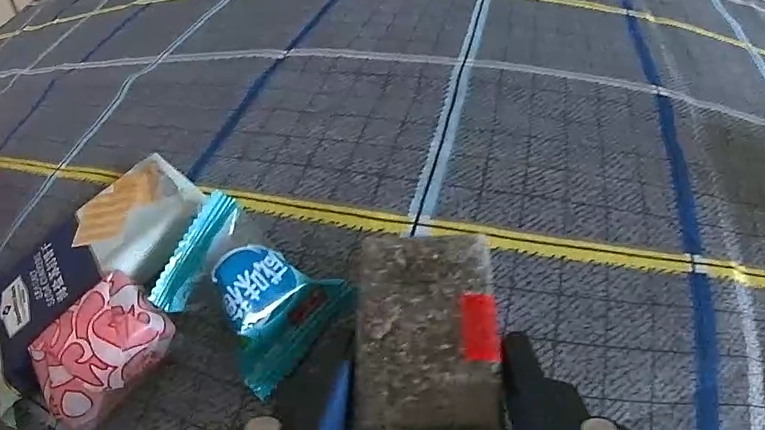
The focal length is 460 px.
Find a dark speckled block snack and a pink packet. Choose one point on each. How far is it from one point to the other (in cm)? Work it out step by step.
Dark speckled block snack: at (422, 388), depth ≈ 9.6 cm
Pink packet: at (110, 335), depth ≈ 10.7 cm
Difference in the image plane ≈ 9.2 cm
Depth difference = 10.7 − 9.6 = 1.1 cm
Straight-line distance = √(difference in the image plane² + depth difference²) = √(9.2² + 1.1²) = 9.3 cm
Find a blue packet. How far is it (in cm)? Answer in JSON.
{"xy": [279, 311], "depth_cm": 12.1}
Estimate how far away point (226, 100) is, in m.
0.215
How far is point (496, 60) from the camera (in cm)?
23.0
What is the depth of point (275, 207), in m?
0.168
